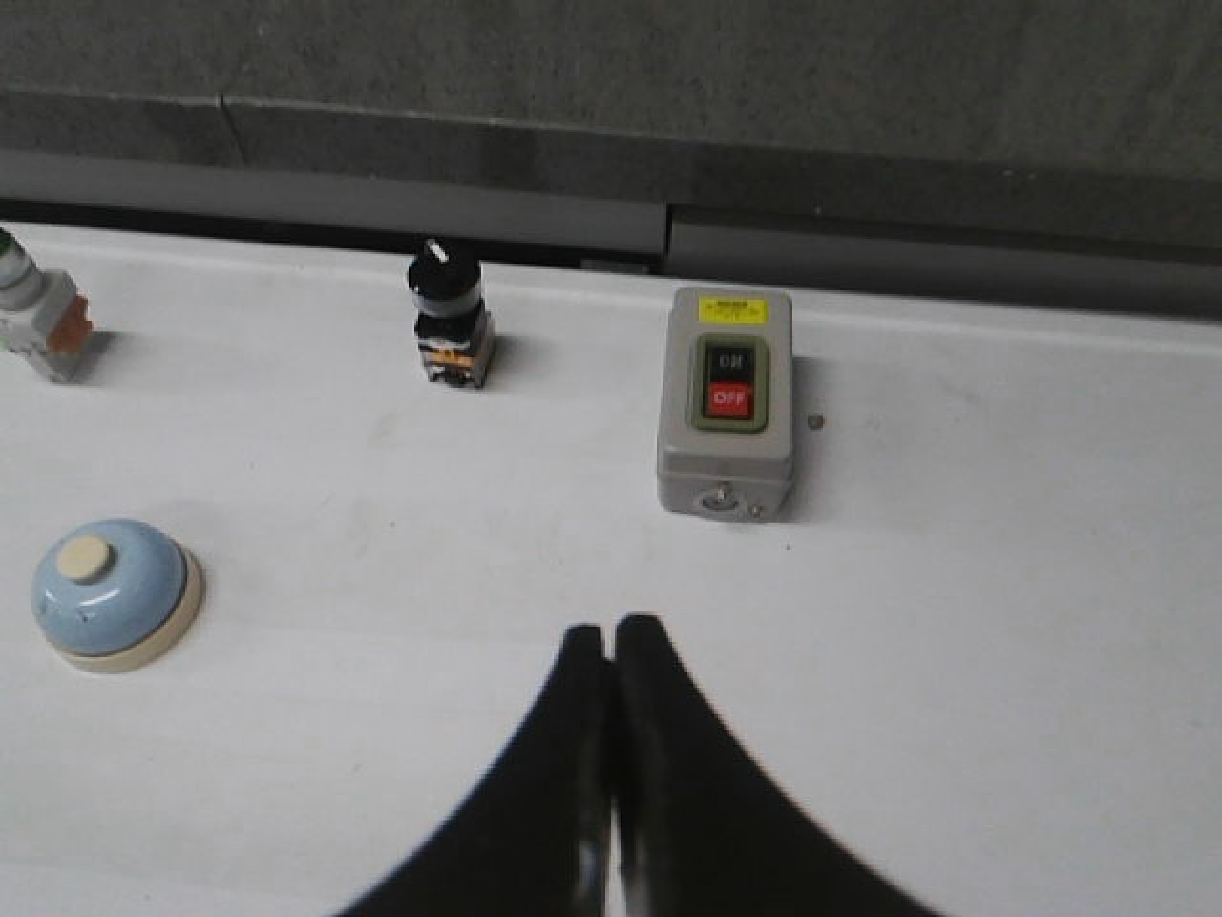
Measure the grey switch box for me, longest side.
About 4.3 in.
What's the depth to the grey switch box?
About 16.3 in.
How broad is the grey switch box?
About 2.2 in.
